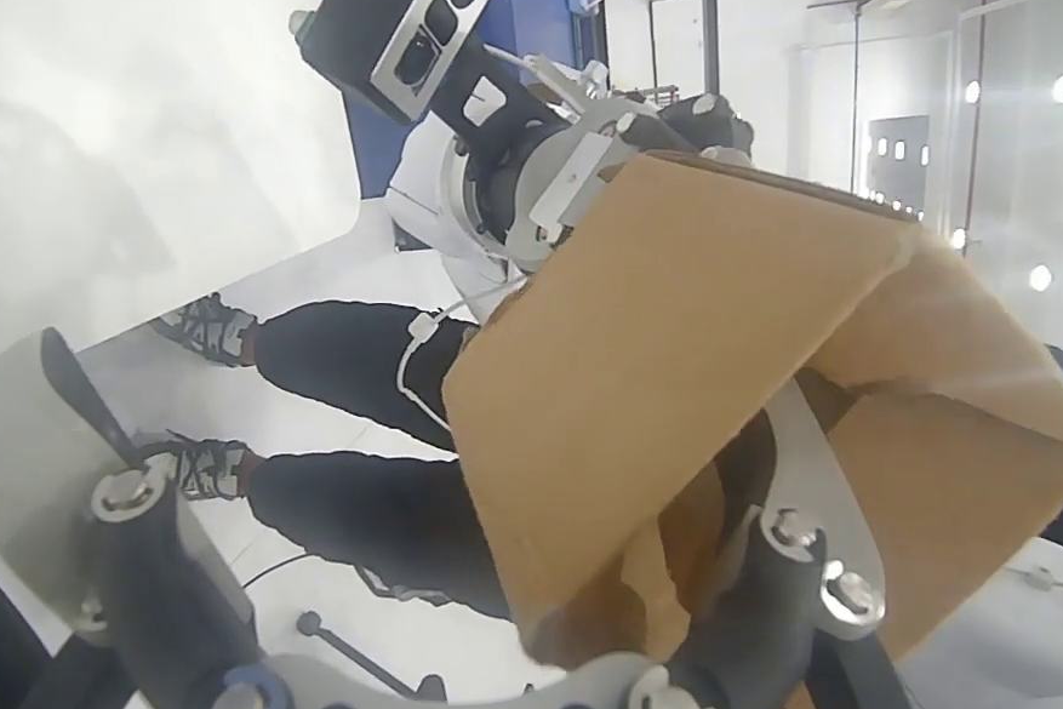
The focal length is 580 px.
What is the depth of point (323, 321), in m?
1.01
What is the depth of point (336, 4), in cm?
16.9
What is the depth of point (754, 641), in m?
0.07
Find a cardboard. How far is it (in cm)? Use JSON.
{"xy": [701, 285], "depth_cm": 10.3}
